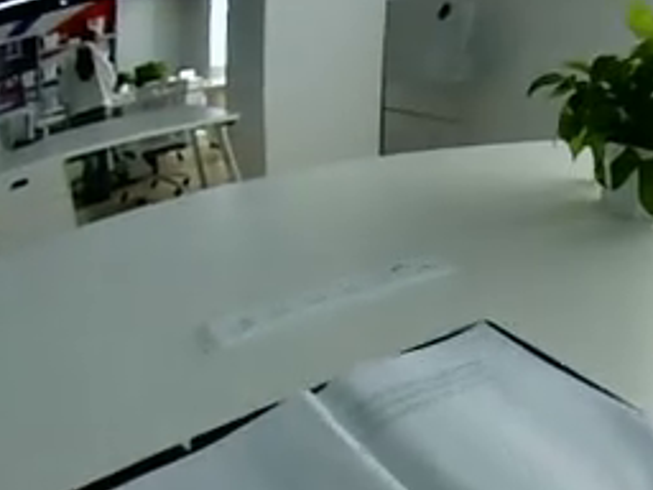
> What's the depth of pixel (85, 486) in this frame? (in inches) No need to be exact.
The camera is 14 inches from pixel (85, 486).
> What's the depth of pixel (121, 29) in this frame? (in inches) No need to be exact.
The camera is 260 inches from pixel (121, 29).
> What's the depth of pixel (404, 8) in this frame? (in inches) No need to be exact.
The camera is 135 inches from pixel (404, 8).
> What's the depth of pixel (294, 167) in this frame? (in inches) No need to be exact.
The camera is 119 inches from pixel (294, 167).
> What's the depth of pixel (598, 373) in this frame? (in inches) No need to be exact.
The camera is 16 inches from pixel (598, 373).
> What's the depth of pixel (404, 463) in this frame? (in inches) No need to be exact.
The camera is 13 inches from pixel (404, 463).
